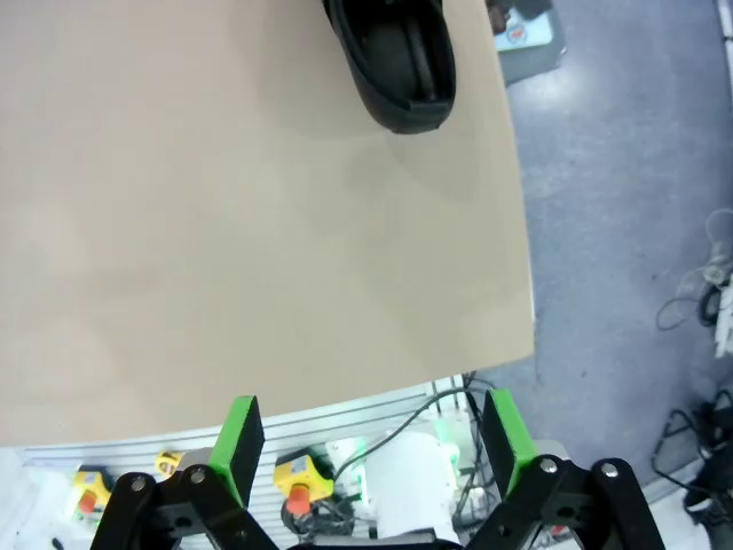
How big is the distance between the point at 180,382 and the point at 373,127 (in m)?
0.34

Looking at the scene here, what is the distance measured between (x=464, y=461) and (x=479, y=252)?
1.459 feet

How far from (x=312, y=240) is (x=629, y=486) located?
12.86 inches

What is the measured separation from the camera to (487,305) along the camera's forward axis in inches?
16.22

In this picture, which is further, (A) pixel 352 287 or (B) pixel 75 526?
(B) pixel 75 526

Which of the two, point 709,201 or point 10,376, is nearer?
point 10,376

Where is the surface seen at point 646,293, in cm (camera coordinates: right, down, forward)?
(113.9, 4.0, 142.6)

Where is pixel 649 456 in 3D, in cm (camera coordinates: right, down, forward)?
(168.6, 102.4, 191.4)

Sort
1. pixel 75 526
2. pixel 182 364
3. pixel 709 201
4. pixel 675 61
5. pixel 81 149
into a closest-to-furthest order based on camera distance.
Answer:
pixel 81 149 → pixel 182 364 → pixel 75 526 → pixel 675 61 → pixel 709 201

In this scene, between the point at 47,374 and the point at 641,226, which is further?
the point at 641,226

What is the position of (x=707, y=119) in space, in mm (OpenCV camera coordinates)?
(1326, -638, 1128)

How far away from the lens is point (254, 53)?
29.9cm

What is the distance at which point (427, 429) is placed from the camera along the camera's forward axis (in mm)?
649

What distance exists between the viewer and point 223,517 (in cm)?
8.2

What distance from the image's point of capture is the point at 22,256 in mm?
359

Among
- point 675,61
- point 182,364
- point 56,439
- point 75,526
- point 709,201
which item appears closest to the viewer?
point 182,364

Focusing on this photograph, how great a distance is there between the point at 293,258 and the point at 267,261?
2.5 cm

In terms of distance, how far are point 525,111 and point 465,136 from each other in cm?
98.5

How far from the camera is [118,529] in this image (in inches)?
2.85

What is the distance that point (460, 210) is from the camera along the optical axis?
368mm

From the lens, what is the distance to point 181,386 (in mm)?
442

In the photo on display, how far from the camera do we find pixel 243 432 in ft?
0.39

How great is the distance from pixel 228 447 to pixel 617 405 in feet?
6.80
